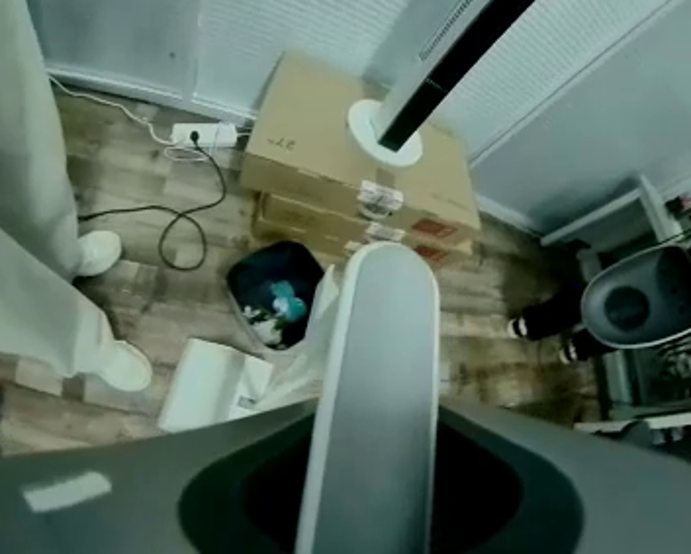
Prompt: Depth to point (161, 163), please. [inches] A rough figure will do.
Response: 37 inches

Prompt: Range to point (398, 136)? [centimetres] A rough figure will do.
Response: 75 centimetres

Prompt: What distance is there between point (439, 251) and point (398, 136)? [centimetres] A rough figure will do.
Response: 43 centimetres

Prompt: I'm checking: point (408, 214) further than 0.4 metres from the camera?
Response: Yes

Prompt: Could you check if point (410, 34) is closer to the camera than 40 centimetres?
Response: No

